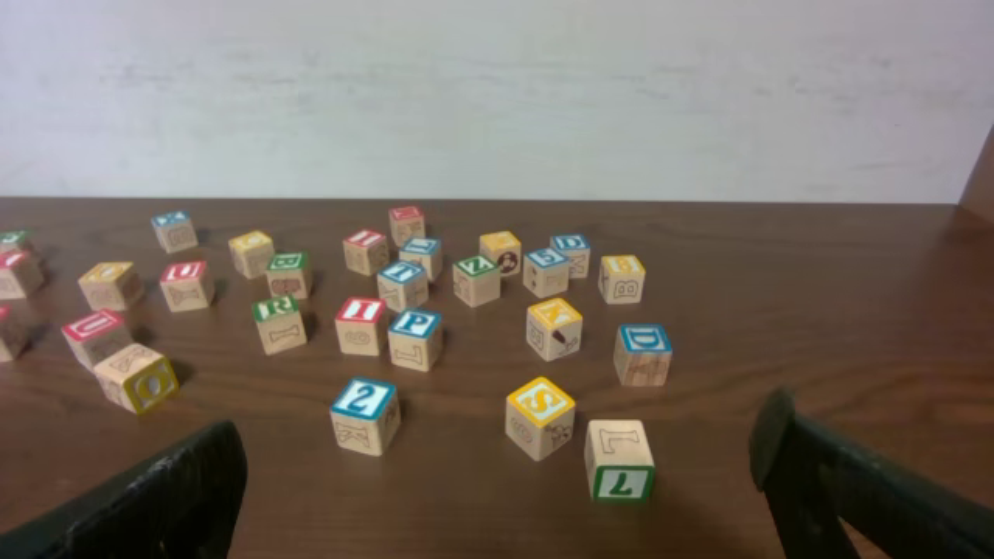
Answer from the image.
Suppose the frame were flipped horizontally; would the yellow-faced cube located at [553, 325] then be rightward of the red-lettered cube located at [184, 281]?
=> no
Using only one horizontal arrow key, which one, right or left, walks a crosshair from the yellow-faced cube located at [553, 325] onto the red-lettered cube located at [184, 281]?
=> left
If the camera image were accidentally flipped horizontally twice, which side of the gripper would the green-faced cube located at [615, 451] be on, right or left?
=> right
